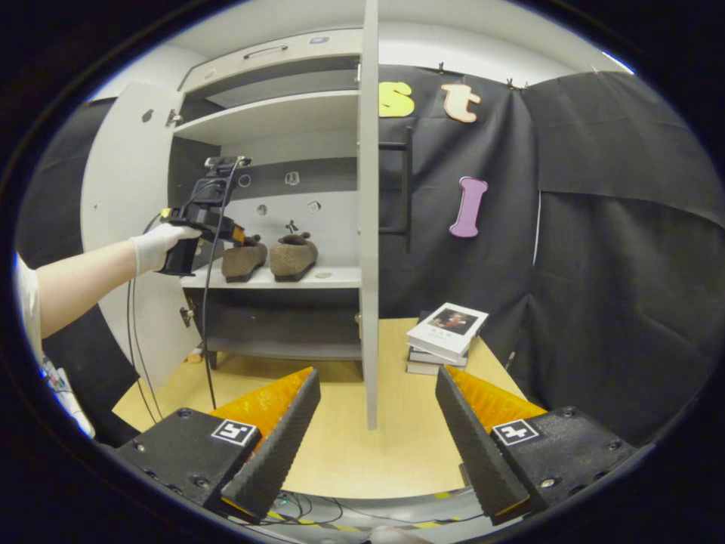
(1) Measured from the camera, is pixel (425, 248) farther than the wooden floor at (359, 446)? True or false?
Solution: True.
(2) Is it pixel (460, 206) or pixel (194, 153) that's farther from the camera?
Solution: Pixel (460, 206) is the farther one.
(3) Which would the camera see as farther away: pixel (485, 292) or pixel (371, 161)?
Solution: Pixel (485, 292) is further away.
